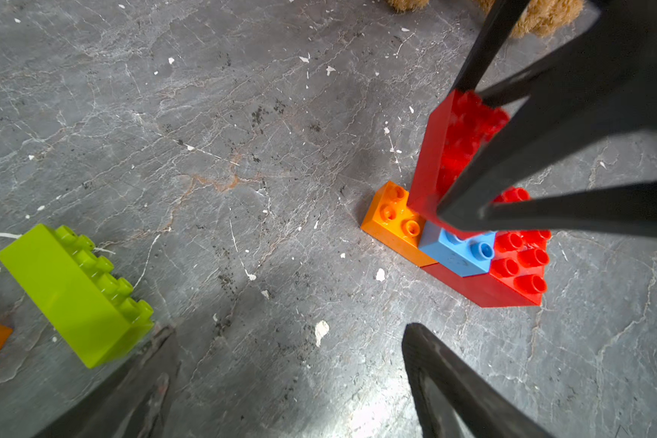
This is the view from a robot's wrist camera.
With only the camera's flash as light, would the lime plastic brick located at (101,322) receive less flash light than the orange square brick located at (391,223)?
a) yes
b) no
b
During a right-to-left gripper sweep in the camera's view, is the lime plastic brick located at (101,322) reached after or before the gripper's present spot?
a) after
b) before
a
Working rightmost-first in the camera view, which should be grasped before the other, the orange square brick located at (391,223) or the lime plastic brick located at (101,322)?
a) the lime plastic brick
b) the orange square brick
b
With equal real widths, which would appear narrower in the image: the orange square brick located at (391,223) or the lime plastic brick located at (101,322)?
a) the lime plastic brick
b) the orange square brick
b
